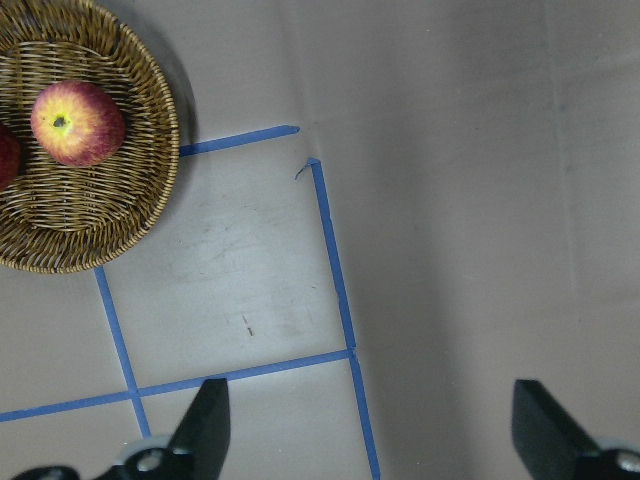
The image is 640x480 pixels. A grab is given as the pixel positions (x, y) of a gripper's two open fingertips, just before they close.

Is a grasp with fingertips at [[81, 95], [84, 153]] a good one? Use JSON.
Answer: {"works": false, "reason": "too_narrow"}

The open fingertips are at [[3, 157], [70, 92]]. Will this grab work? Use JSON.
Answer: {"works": false, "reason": "finger_hits_object"}

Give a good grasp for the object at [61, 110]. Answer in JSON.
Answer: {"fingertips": [[78, 70], [86, 176]]}

